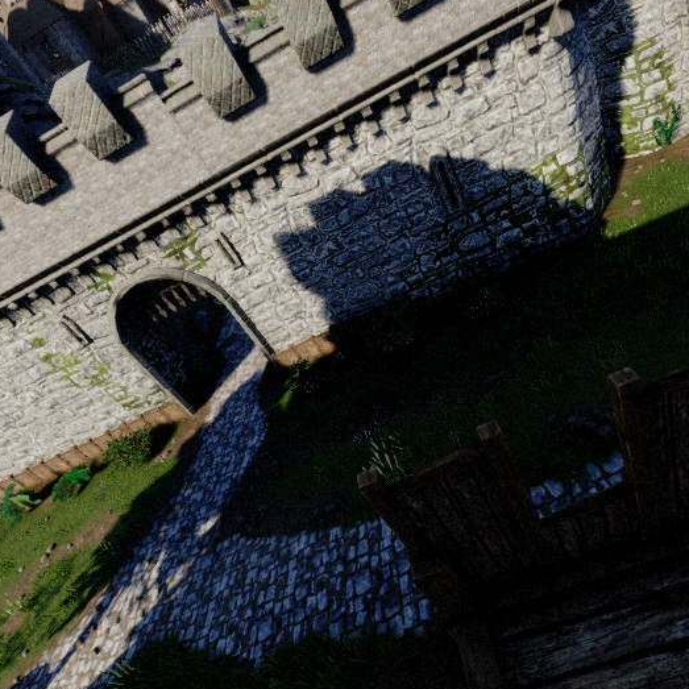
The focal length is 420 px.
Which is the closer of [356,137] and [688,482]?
[688,482]

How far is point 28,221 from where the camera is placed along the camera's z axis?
15.0 metres

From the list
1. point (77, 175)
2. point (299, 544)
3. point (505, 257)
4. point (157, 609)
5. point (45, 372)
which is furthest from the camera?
point (45, 372)

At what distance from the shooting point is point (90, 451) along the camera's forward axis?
854 inches

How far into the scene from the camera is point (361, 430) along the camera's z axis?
45.5ft

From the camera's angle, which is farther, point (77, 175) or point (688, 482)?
point (77, 175)

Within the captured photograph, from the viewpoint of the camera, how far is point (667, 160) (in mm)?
17634

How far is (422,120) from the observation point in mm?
14039

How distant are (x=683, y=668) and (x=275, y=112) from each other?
15.0m

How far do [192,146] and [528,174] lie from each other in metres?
11.8

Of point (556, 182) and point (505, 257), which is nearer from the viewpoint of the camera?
point (556, 182)

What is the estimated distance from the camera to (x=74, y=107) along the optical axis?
1273 centimetres

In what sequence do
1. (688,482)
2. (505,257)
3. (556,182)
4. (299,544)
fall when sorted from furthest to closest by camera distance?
(505,257), (556,182), (299,544), (688,482)

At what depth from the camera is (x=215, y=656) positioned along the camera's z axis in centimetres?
1042

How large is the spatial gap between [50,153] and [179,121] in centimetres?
417

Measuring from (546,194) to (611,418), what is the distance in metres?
10.8

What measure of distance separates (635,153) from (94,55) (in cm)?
5413

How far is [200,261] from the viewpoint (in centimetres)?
1655

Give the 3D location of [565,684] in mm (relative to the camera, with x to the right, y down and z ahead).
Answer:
(1862, 2841, 3435)

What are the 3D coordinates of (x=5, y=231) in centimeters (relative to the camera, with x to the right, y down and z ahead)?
(-1147, -388, 1520)

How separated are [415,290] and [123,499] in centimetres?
1458

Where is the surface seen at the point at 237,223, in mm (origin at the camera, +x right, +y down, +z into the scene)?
(-3856, -4472, 15779)

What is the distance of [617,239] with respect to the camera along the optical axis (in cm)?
1527
